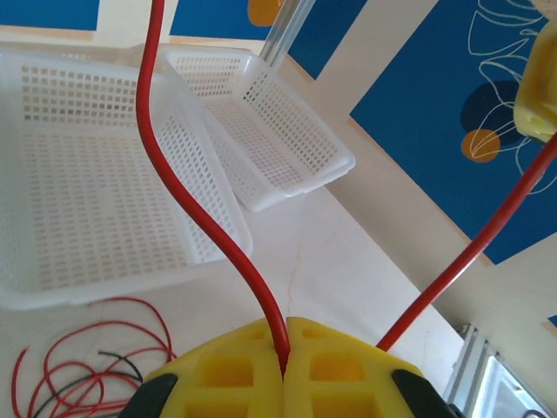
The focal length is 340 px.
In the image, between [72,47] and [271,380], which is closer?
[271,380]

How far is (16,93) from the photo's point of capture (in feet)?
1.470

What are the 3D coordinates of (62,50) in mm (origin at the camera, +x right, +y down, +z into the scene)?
(-310, -225, 484)

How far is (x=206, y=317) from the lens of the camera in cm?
44.8

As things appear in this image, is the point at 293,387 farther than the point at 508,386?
No

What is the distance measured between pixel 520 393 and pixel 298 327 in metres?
0.791

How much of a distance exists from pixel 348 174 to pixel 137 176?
45.9 centimetres

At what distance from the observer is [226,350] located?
73mm

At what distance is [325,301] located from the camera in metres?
0.559

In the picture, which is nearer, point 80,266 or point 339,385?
point 339,385

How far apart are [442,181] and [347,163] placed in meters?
0.187

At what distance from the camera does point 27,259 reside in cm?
37.4

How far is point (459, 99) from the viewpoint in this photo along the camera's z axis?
0.598 m

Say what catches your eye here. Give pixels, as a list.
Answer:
- red cable (187, 205)
- black cable (117, 356)

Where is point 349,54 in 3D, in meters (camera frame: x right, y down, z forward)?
(0.144, -0.315, 0.696)

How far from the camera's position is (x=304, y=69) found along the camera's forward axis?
0.770 m

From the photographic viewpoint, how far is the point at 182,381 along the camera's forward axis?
6.1 cm

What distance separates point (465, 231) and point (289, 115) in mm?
424
